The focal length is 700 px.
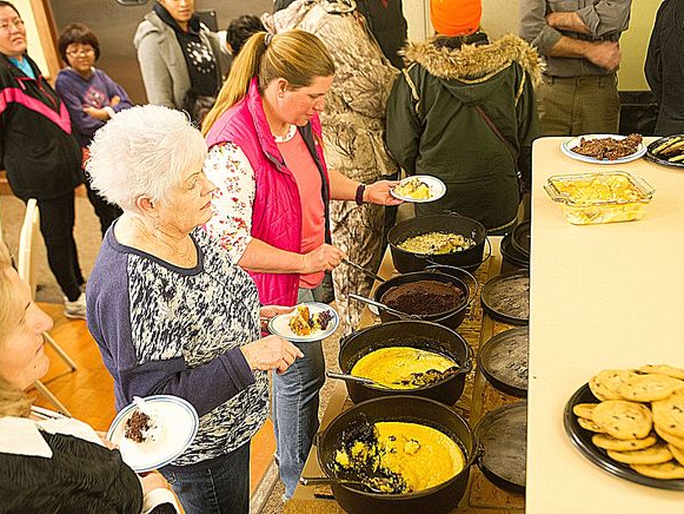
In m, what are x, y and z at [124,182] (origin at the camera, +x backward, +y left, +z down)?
(-1.52, 0.47, -0.16)

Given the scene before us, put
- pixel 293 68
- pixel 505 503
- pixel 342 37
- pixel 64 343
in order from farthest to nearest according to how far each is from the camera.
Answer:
1. pixel 64 343
2. pixel 342 37
3. pixel 293 68
4. pixel 505 503

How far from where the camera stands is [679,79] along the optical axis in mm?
3010

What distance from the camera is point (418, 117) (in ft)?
9.43

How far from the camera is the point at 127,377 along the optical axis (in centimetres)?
154

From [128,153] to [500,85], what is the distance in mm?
1721

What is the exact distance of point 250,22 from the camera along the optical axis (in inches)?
167

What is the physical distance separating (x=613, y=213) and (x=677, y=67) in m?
1.69

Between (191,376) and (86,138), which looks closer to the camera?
(191,376)

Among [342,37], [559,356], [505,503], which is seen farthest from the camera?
[342,37]

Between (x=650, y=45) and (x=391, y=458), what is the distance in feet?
8.24

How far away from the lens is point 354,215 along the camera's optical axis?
3269 mm

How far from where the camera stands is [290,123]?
2173 mm

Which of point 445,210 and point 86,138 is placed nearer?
point 445,210

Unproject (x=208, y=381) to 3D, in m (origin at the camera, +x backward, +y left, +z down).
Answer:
(-1.58, 0.30, 0.28)

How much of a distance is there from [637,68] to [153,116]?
11.2ft

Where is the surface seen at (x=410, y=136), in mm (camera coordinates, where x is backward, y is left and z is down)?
(-2917, -285, -504)

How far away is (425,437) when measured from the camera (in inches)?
63.2

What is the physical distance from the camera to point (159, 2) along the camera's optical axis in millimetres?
4017

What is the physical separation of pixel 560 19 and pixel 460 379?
2.34 metres

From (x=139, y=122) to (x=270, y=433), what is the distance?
74.7 inches

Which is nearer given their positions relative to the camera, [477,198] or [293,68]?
[293,68]

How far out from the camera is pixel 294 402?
2325 mm
